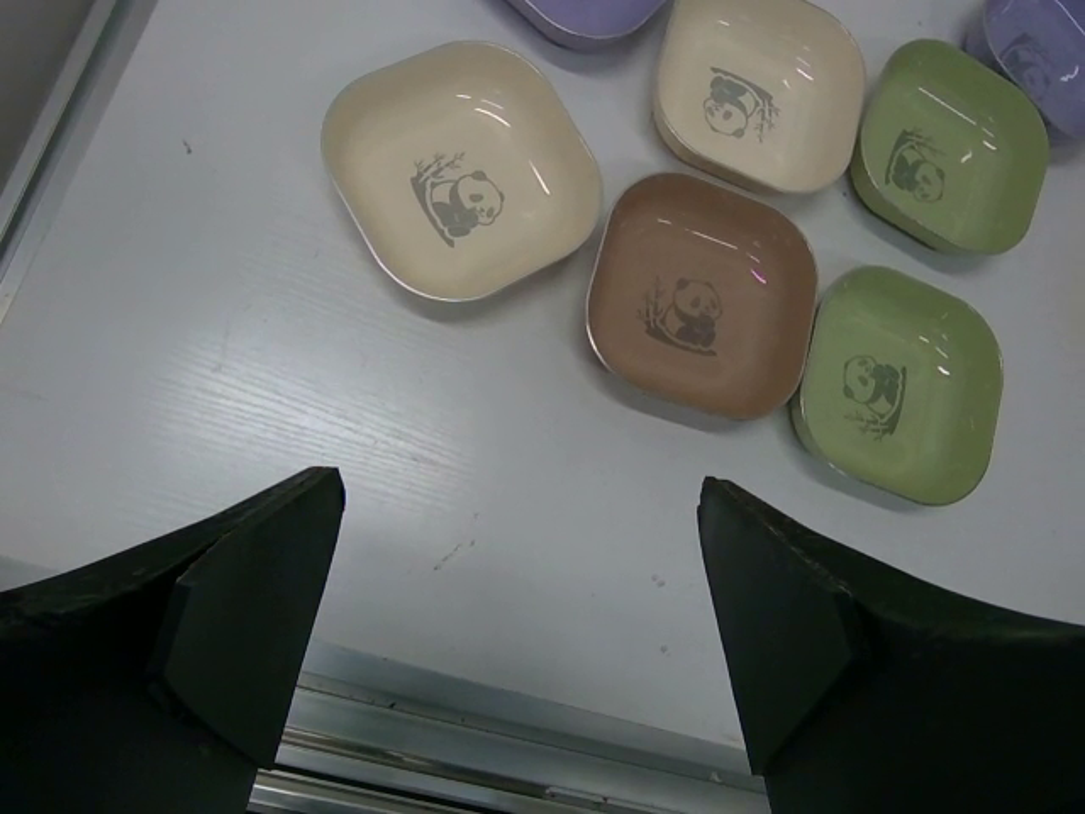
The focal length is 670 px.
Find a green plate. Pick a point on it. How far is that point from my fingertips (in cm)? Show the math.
Where the fingertips would meet: pixel (515, 488), depth ≈ 14.9 cm
Green plate: pixel (899, 399), depth ≈ 45.8 cm
Ahead = object depth − fingertip depth = 45.8 − 14.9 = 30.9 cm
Right of the fingertips ≈ 25.3 cm
Down from the fingertips ≈ -2.6 cm
Distance = √(ahead² + right² + down²) = √(30.9² + 25.3² + (-2.6)²) = 40.0 cm
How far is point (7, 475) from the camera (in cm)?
33.5
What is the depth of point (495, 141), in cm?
41.7
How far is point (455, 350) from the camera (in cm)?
39.4
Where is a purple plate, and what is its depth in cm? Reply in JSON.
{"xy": [1029, 41], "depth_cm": 53.2}
